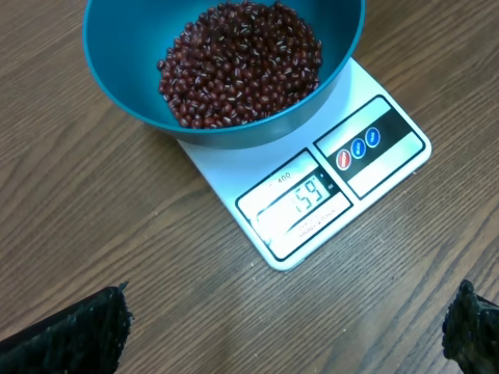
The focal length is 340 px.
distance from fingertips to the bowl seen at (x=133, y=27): 0.230 m
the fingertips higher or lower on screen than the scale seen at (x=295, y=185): lower
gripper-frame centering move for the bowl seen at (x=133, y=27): left: 0.111 m, up: 0.070 m
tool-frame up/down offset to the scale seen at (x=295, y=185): down: 0.035 m
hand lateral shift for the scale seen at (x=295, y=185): right: 0.002 m
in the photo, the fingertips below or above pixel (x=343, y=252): below
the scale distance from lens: 0.248 m
